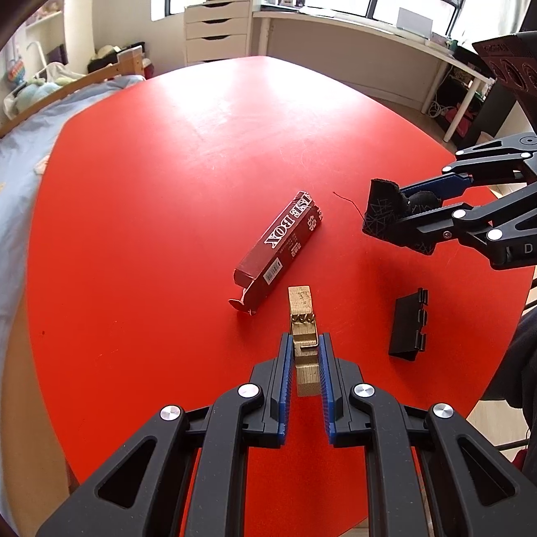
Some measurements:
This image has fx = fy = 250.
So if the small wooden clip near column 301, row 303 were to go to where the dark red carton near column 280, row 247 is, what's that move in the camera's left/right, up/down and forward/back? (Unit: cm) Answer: 1.4 cm to the left, 3.3 cm up, 2.0 cm forward.
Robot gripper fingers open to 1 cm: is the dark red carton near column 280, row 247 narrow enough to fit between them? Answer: No.
